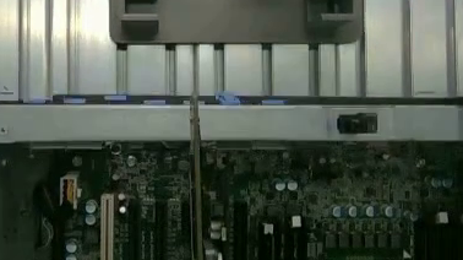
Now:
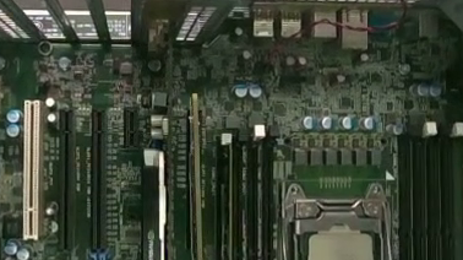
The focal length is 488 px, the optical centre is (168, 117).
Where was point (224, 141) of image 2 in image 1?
[267, 231]
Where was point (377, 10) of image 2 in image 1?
hidden
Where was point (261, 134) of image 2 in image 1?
[297, 224]
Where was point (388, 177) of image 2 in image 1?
[406, 255]
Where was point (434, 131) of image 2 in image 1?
[445, 220]
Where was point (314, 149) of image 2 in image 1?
[341, 232]
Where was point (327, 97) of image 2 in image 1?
[353, 187]
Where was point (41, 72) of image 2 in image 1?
[112, 169]
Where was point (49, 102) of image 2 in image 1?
[121, 197]
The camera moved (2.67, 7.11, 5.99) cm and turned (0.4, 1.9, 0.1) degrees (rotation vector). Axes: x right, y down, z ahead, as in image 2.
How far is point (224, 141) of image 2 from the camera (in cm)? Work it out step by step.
Match in image 1: (267, 231)
Lens distortion: small
Corrected for the turn = (267, 231) rotated by (-0.4, -1.9, -0.1) degrees = (251, 234)
Shift in y = 234 - 141 = 93 px
Pixels from centre = 234 - 117 = 117 px
Depth = (focal length * move down - pixels from centre * move ahead) / shift = (488 * 7.11 - 117 * 5.99) / 93 = (3469.68 - 700.83) / 93 = 2768.85 / 93 = 29.8 cm
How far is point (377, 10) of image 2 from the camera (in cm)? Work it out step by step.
Match in image 1: hidden, so can't triangulate
Estimated depth: about 30.5 cm
